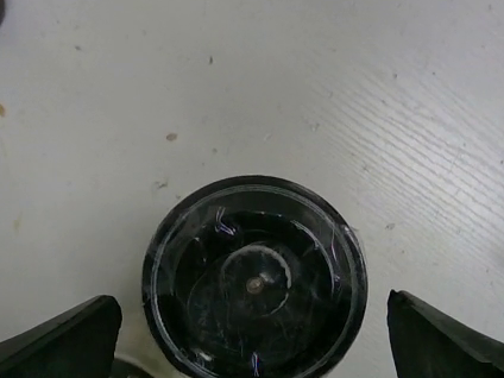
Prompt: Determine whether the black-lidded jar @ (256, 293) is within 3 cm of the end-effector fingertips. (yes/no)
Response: Yes

